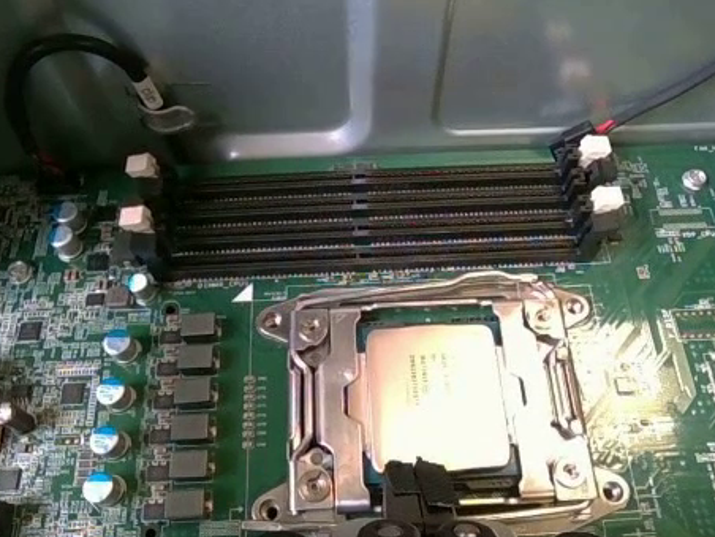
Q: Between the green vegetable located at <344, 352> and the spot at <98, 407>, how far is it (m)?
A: There isn't a green vegetable in this view.
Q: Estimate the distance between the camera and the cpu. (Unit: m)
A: About 0.176 m from the camera.
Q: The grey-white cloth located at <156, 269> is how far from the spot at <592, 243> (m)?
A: This image doesn't seem to have a grey-white cloth in it.
